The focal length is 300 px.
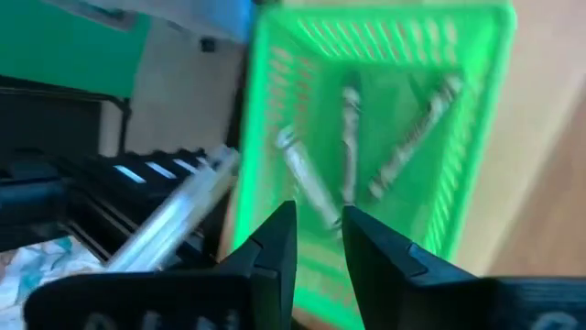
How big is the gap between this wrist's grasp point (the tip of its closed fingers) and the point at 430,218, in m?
0.088

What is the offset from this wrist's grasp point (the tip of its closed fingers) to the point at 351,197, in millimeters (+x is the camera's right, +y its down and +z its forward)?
(23, 2, 82)

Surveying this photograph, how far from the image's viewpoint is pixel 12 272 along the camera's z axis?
1.326 m

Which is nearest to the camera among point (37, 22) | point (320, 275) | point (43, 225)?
point (320, 275)

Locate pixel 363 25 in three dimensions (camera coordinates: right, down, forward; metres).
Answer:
(0.030, -0.065, 0.138)

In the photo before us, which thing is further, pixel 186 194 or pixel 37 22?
pixel 37 22

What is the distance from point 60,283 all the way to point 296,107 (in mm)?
164

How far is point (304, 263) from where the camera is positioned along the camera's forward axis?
0.203 meters

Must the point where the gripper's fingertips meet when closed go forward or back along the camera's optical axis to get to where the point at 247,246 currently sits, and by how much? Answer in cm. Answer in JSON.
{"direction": "back", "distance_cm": 3.8}

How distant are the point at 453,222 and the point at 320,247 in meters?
0.100

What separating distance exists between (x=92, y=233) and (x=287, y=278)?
350mm

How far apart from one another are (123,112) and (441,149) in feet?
6.126

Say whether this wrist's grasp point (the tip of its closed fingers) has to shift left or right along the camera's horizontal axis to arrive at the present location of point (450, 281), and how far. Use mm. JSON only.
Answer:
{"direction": "right", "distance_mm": 19}

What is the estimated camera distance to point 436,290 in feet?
0.163

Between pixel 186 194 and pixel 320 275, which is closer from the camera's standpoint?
pixel 320 275

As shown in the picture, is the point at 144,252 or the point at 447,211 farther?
the point at 144,252

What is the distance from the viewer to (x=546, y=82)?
0.144 meters

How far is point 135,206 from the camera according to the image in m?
0.312

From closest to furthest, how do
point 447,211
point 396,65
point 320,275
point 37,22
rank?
1. point 447,211
2. point 396,65
3. point 320,275
4. point 37,22

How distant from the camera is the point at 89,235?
1.100 ft

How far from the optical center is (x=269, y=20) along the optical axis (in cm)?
15.3

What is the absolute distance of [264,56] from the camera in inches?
6.20

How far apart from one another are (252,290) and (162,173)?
1.252ft

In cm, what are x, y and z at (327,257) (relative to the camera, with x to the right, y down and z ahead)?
(1.9, 6.1, 19.9)

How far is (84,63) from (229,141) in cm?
158.4

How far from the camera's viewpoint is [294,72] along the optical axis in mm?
178

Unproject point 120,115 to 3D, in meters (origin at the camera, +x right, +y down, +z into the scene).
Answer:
(-1.017, -0.280, 1.688)
